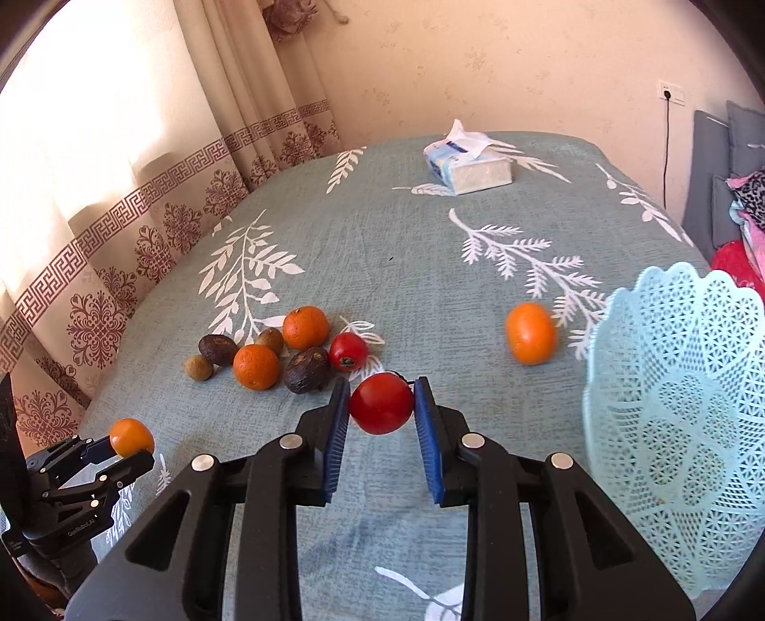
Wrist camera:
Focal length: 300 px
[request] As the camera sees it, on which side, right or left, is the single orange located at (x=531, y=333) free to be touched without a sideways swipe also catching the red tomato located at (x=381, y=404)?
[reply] right
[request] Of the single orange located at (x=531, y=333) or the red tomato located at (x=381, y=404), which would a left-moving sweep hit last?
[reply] the red tomato
